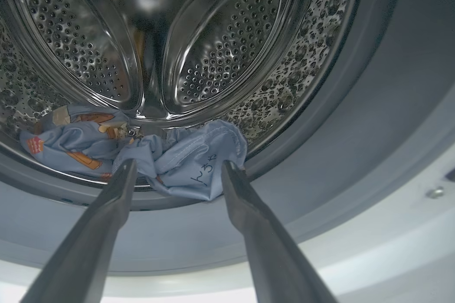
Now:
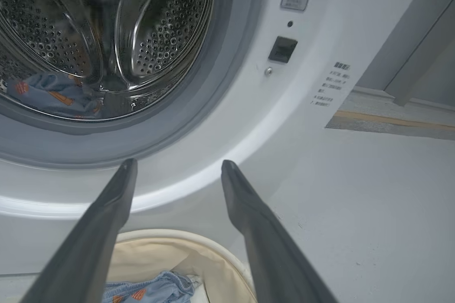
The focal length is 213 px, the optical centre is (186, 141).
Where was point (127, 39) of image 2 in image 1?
[174, 64]
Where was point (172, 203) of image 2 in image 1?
out of view
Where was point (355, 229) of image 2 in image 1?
out of view
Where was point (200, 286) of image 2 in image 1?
out of view
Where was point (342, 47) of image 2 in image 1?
out of view
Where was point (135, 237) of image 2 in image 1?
out of view
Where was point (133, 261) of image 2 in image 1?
out of view
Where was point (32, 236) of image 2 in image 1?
out of view
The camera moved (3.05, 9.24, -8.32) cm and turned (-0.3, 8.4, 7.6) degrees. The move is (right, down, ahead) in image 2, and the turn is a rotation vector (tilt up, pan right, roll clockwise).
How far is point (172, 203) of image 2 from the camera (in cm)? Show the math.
Same point in image 1: out of view, so can't triangulate
Depth by eye ≈ 31.0 cm
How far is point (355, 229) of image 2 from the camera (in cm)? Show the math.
Same point in image 1: out of view, so can't triangulate
Depth by eye ≈ 68.4 cm
